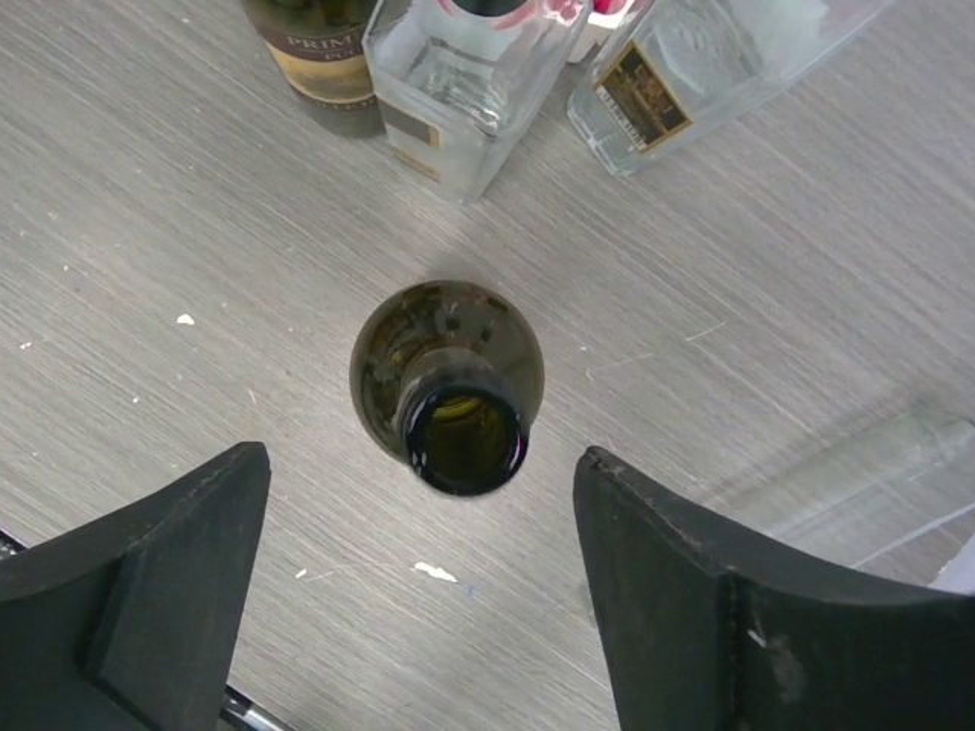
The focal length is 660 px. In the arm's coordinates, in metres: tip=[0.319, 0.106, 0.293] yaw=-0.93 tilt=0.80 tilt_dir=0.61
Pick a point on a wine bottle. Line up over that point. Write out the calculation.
Wine bottle: at (310, 29)
Going straight down, the gripper lands at: (410, 368)
Gap right in the picture: about -0.037 m
Gap up in the picture: about 0.138 m
Picture right, in the arm's axes = (cos(yaw), sin(yaw)) = (cos(-0.93), sin(-0.93)) = (0.598, -0.802)
Picture up, in the arm's axes = (-sin(yaw), cos(yaw)) = (0.802, 0.598)
Move = gap right * picture right + gap up * picture up = -0.037 * (0.598, -0.802) + 0.138 * (0.802, 0.598) = (0.089, 0.112) m
Goal = tip + move = (0.319, 0.106) + (0.089, 0.112) = (0.408, 0.218) m
Length of the move = sqrt(0.089^2 + 0.112^2) = 0.143 m
Lined up already (within 0.02 m)? 0.143 >= 0.02, so no
